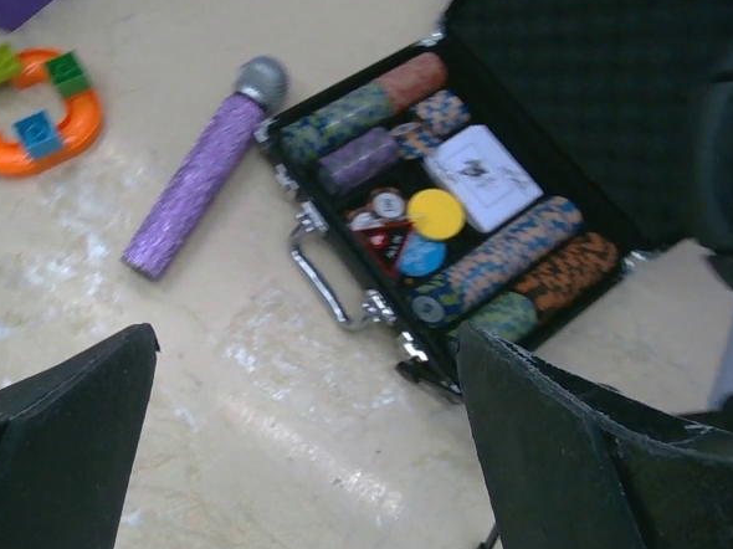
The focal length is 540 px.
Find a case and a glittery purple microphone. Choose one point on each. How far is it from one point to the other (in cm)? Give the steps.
Case: at (579, 47), depth ≈ 45.6 cm
Glittery purple microphone: at (261, 85), depth ≈ 49.8 cm
Offset across the image ≈ 27.5 cm
Depth offset = 49.8 − 45.6 = 4.2 cm
Distance = √(offset across the image² + depth offset²) = √(27.5² + 4.2²) = 27.8 cm
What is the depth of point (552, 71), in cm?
47.9
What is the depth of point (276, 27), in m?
0.58
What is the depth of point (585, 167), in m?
0.49
